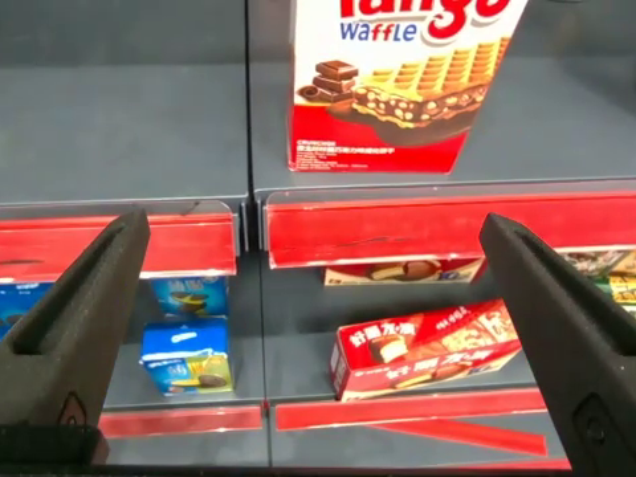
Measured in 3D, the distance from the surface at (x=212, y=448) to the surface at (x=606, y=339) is 58 cm.
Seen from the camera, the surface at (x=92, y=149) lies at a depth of 26 cm.
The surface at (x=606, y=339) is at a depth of 9 cm.
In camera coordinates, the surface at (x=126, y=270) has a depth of 10 cm.
